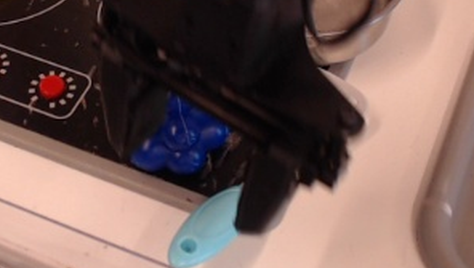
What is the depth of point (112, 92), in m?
0.348
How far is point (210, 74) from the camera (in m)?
0.312
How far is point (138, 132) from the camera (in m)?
0.367
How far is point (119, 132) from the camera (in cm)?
36.1
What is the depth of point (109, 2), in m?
0.335
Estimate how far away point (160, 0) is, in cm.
33.6
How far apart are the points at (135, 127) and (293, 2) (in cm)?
8.4
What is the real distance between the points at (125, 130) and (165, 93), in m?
0.024
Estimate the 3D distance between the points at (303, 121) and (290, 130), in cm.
0.5
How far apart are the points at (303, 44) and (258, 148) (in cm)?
3.9
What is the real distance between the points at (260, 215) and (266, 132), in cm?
3.2
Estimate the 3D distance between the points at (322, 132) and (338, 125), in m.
0.021
